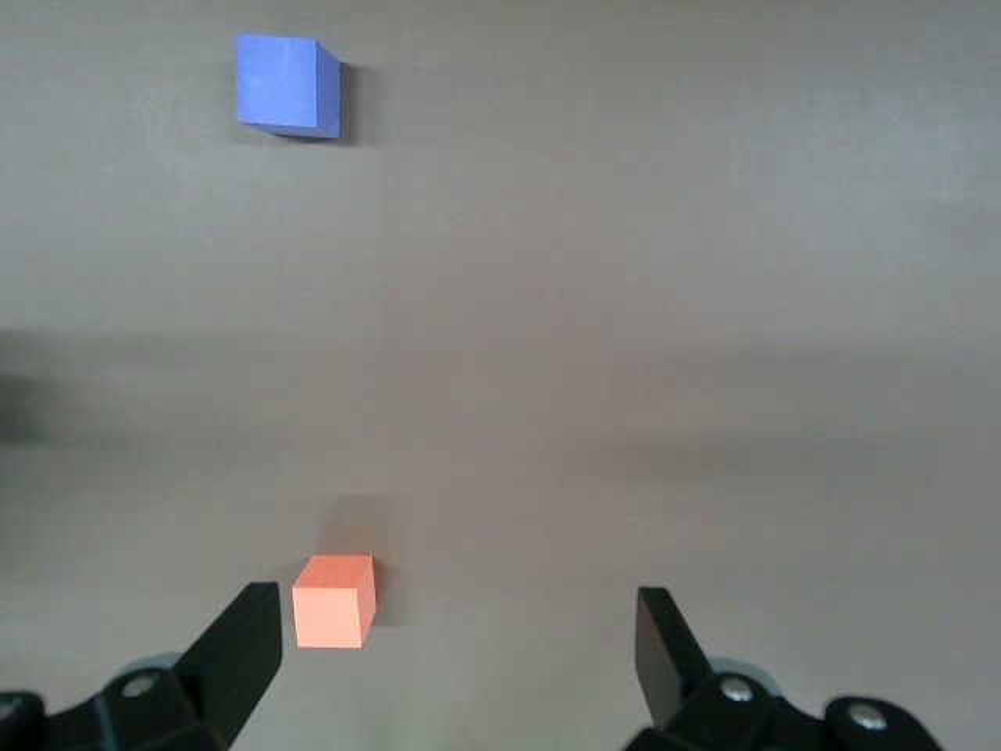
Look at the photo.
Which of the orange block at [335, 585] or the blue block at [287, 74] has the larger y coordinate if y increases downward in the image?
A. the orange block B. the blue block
A. the orange block
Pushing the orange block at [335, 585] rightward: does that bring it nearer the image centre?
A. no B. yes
B. yes
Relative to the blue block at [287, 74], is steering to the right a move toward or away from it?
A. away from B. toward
A. away from
